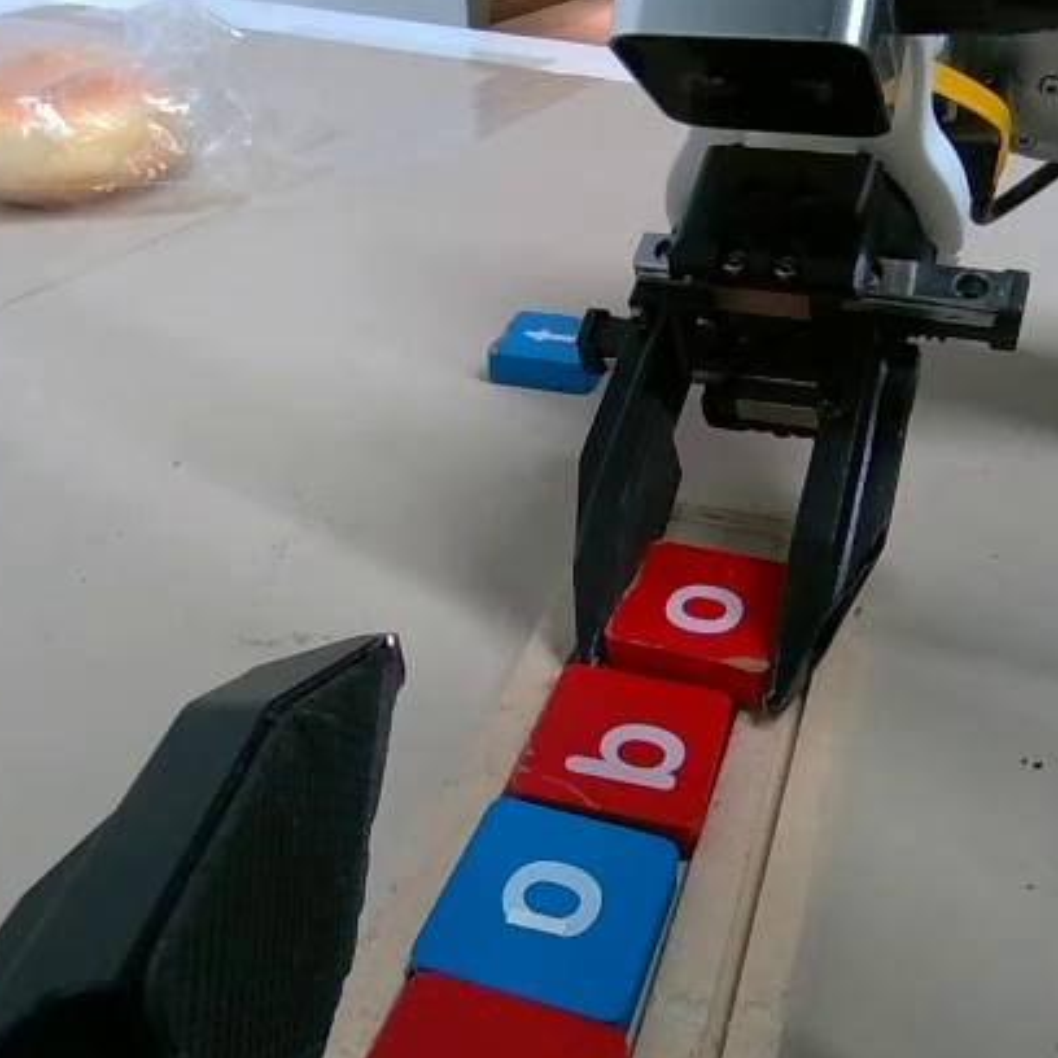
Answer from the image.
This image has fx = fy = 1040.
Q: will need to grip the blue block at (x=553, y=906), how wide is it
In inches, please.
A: Approx. 1.1 in
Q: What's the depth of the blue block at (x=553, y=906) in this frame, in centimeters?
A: Approx. 13.0 cm
